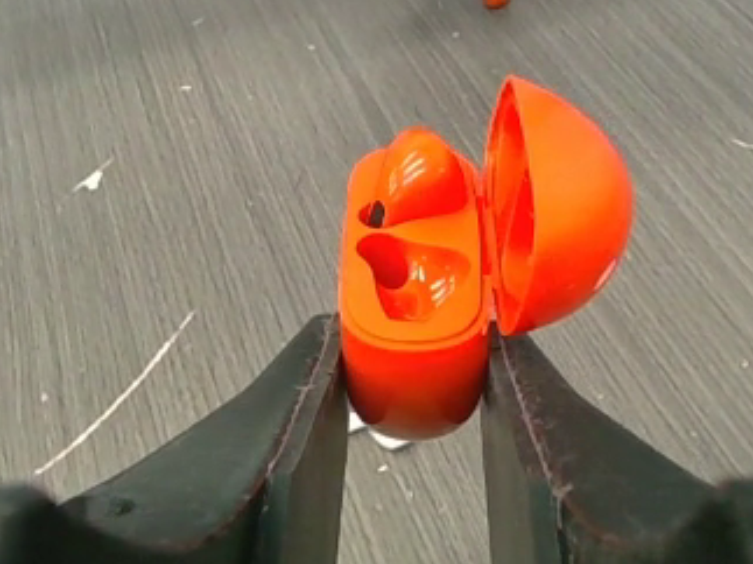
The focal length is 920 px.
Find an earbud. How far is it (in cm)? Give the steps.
Location: (423, 178)
Edges: (375, 184), (461, 163)
Size in pixels = √((461 − 375)² + (184 − 163)²) = 89 px
Actual size ≈ 1.3 cm
Depth = focal length × actual size / size in pixels = 920 × 1.3 / 89 = 13.4 cm
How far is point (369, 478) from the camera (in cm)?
29.8
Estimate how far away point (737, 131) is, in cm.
39.9
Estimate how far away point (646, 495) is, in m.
0.077
